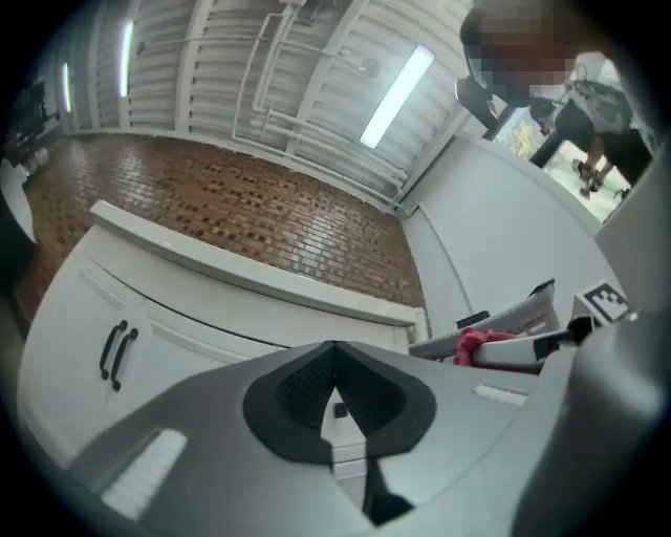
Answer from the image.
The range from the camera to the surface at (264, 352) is 10.2 inches.
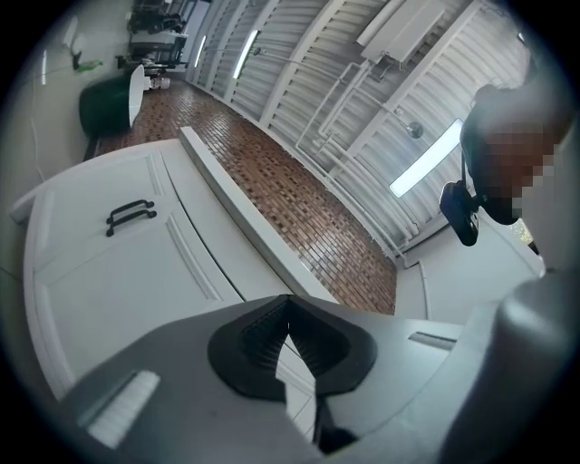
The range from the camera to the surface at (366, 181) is 71.2 inches.
